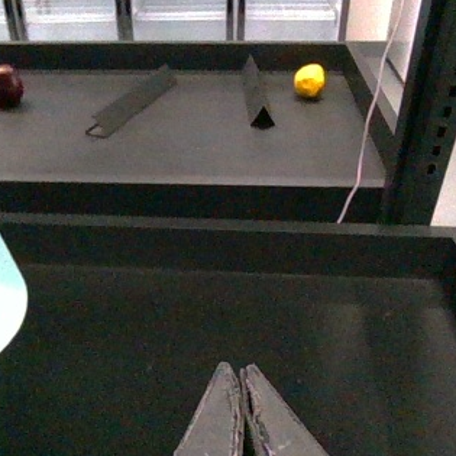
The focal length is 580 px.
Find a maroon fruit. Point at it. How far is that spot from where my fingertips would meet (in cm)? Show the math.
Where the fingertips would meet: pixel (235, 385), depth: about 10.0 cm
Maroon fruit: pixel (7, 89), depth: about 130.6 cm
Forward = object depth - fingertip depth = 130.6 - 10.0 = 120.6 cm
Right of the fingertips: about -42.1 cm
Down from the fingertips: about -40.2 cm
Distance = sqrt(forward^2 + right^2 + down^2) = sqrt(120.6^2 + (-42.1)^2 + (-40.2)^2) = 133.9 cm
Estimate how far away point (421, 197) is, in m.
0.75
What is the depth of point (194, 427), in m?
0.08
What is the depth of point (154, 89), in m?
1.36
